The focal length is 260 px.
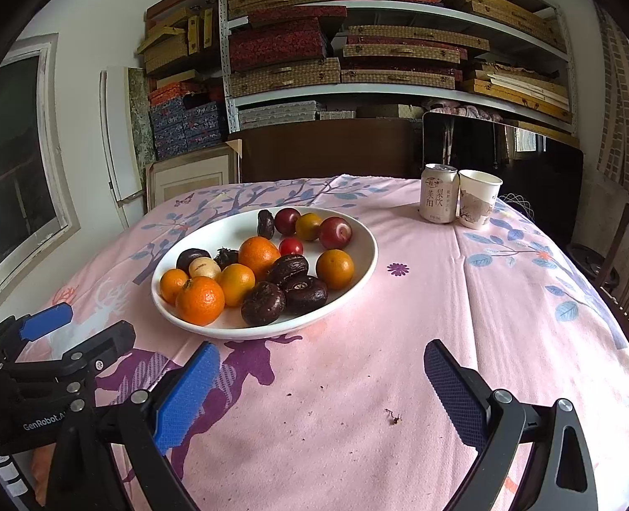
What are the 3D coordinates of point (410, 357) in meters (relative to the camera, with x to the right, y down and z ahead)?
(0.076, 0.079, 0.180)

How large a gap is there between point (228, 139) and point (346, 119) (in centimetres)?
59.0

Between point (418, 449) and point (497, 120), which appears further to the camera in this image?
point (497, 120)

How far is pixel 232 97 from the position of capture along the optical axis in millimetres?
1057

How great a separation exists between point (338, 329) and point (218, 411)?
0.12 m

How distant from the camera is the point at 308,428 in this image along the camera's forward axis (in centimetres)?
14.0

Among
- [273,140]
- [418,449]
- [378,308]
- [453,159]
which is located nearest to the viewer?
[418,449]

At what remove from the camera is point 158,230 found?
0.46 metres

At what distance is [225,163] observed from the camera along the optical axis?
1.16 meters

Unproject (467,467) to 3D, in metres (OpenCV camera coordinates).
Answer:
(0.092, 0.126, 0.094)

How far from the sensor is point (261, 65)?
3.030 feet

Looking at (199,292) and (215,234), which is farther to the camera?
(215,234)

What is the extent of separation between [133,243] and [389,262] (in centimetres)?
46.0

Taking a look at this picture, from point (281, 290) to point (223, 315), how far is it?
0.204ft

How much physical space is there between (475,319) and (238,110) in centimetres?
134.2

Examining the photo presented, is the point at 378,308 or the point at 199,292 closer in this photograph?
the point at 199,292

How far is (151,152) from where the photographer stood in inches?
51.42

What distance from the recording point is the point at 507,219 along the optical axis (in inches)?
13.99

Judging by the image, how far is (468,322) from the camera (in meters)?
0.20

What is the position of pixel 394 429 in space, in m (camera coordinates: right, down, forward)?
(0.051, 0.111, 0.131)

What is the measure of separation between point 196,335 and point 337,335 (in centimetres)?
13.3

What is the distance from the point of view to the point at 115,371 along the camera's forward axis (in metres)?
0.18

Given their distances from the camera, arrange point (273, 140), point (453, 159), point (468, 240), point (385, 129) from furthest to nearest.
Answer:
1. point (273, 140)
2. point (385, 129)
3. point (453, 159)
4. point (468, 240)
